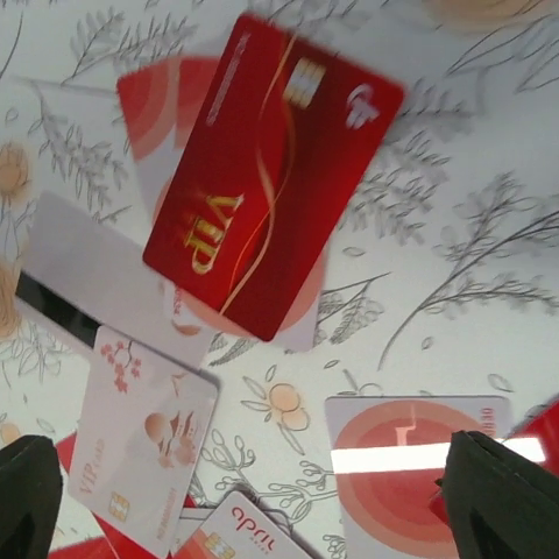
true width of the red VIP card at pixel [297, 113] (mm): 53
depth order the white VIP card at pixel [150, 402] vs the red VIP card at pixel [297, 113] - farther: white VIP card
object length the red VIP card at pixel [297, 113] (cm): 8.4
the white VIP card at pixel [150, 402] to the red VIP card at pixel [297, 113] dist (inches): 4.5
